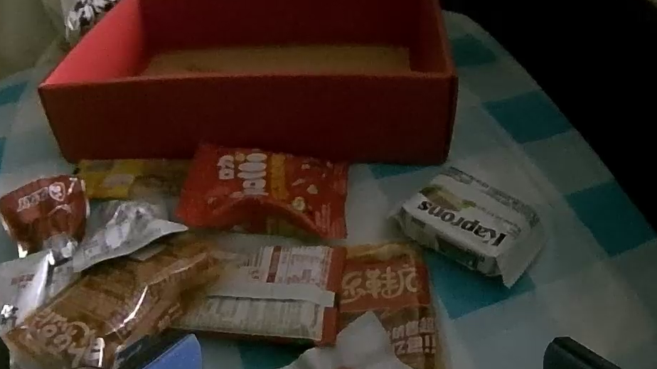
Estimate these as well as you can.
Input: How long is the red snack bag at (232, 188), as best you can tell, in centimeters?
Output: 9.9cm
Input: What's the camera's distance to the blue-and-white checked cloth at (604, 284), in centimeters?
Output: 28.8cm
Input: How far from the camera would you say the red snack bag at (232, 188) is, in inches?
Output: 12.4in
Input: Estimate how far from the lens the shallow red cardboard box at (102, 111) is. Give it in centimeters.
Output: 32.1cm
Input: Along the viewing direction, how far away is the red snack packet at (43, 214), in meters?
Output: 0.283m
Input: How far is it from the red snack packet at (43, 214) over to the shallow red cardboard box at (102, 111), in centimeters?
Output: 8.2cm
